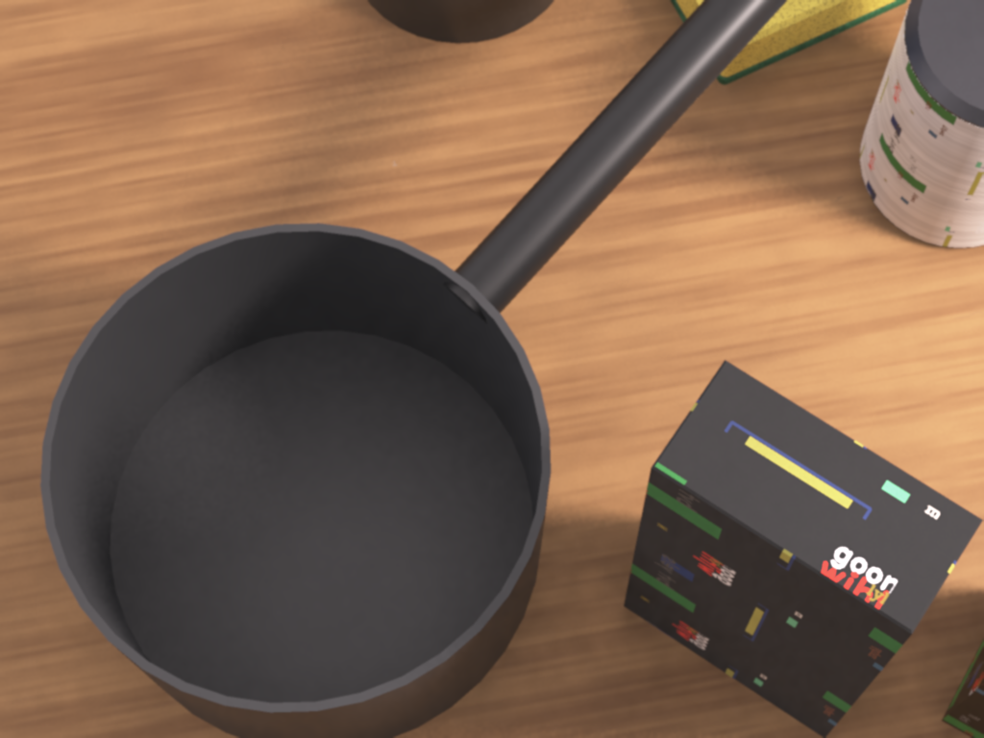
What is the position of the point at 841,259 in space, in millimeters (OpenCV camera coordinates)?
(137, -43, 801)

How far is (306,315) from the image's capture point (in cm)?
77.6

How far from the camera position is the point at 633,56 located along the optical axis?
83.3 centimetres

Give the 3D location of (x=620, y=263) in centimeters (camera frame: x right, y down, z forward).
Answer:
(5.0, -4.1, 80.2)

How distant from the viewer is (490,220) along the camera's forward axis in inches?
31.87

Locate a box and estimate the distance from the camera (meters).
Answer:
[788, 550], 0.579 meters

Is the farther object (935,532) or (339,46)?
(339,46)

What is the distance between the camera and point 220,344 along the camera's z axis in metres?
0.776

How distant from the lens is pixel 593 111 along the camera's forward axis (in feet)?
2.706

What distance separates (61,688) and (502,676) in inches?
6.38

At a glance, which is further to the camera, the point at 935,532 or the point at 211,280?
the point at 211,280

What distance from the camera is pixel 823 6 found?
0.805m

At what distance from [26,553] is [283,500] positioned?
3.89 inches

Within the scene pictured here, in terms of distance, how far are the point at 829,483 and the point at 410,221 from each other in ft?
0.902

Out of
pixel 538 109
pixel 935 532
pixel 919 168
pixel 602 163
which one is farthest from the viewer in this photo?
pixel 538 109

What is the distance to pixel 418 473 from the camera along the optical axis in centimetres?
77.1

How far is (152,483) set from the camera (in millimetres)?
771

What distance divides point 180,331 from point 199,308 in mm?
12
